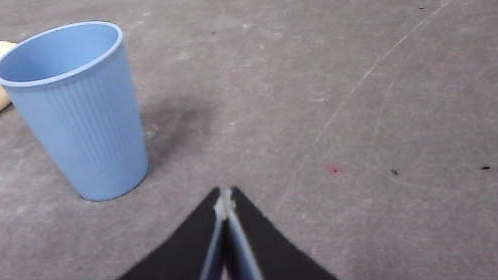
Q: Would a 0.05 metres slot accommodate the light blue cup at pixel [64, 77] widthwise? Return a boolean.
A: false
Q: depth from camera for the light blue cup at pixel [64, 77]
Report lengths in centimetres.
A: 25.4 centimetres
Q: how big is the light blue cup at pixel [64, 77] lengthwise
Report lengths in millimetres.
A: 122 millimetres
